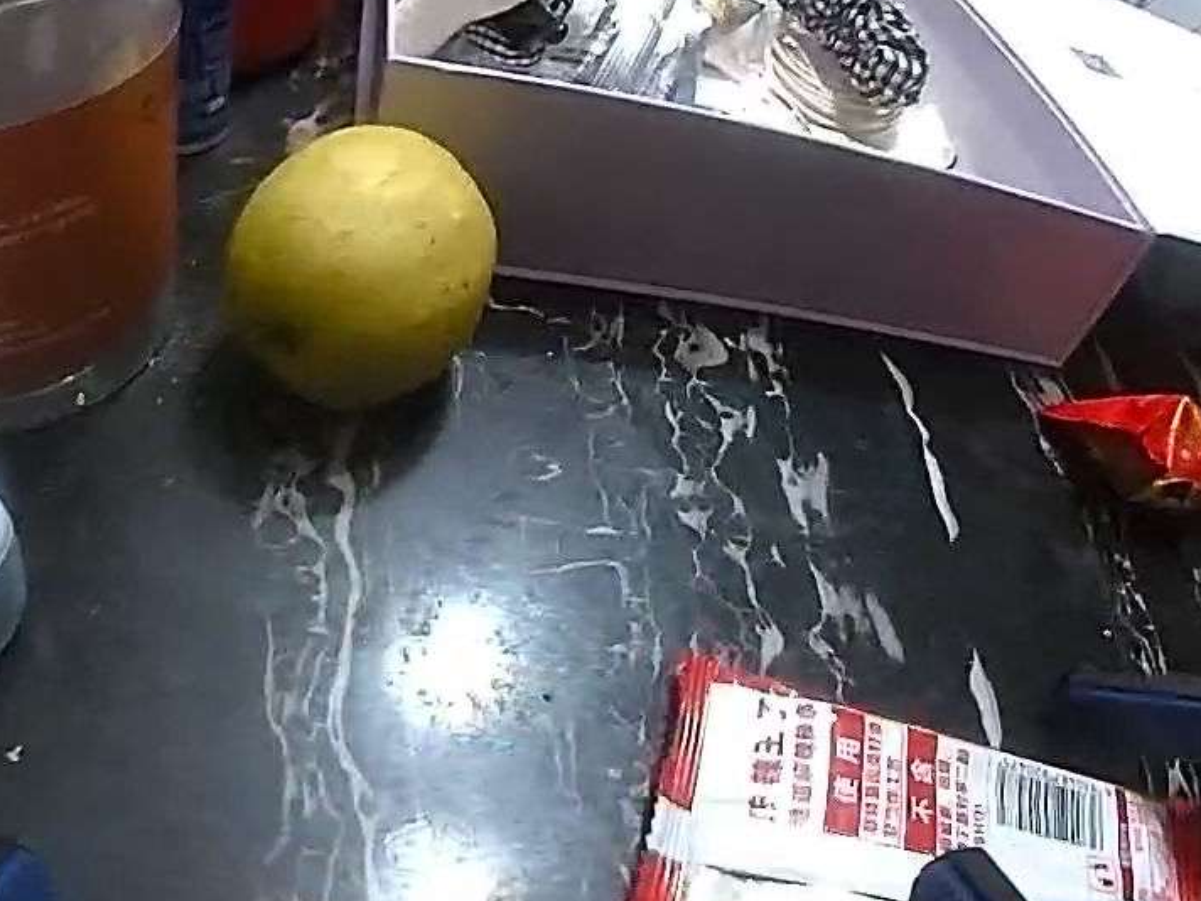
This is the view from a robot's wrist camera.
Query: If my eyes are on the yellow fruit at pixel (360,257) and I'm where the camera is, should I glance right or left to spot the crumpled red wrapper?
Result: right
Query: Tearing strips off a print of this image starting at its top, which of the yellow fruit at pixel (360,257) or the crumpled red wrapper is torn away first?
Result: the yellow fruit
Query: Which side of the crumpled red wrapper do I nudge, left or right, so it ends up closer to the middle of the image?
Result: right
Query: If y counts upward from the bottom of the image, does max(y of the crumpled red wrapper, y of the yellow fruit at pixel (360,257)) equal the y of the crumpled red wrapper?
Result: no
